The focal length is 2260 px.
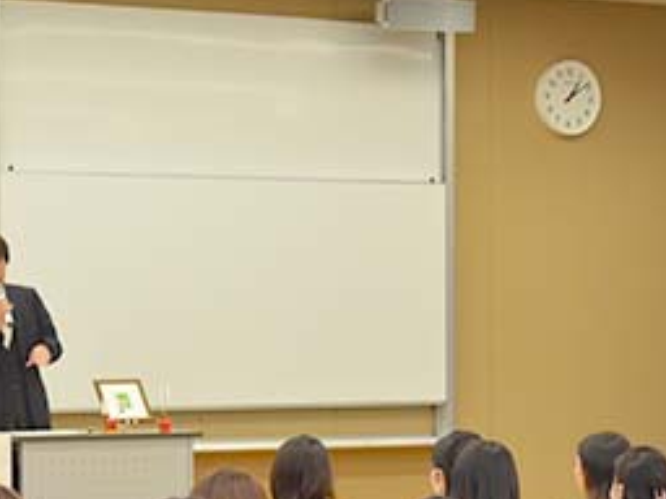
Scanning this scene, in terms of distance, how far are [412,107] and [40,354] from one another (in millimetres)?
4239

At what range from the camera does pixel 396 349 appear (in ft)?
43.8

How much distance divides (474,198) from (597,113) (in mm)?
1094

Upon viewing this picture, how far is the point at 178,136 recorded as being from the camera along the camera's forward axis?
1264cm

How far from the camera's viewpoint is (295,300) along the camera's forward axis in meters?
13.0

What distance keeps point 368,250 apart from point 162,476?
136 inches

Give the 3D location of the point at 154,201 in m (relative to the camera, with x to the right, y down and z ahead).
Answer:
(-0.98, -0.27, 12.50)

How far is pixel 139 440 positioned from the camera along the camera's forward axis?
9982mm

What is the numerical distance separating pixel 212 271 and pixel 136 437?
2812mm

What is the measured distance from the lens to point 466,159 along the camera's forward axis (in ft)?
45.2

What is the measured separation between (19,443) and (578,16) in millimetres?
5941

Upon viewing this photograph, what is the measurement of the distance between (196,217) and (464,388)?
2173 mm

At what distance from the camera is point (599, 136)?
47.1 ft

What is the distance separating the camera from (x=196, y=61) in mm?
12756

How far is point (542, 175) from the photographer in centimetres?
1411

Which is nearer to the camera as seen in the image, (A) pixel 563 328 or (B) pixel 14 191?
(B) pixel 14 191

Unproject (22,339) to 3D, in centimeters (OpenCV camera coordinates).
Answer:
(-139, 40, 1008)

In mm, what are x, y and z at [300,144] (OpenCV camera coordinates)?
(-188, -605, 13073)

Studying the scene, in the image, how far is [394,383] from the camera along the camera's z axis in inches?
525

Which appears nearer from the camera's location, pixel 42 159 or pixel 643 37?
pixel 42 159
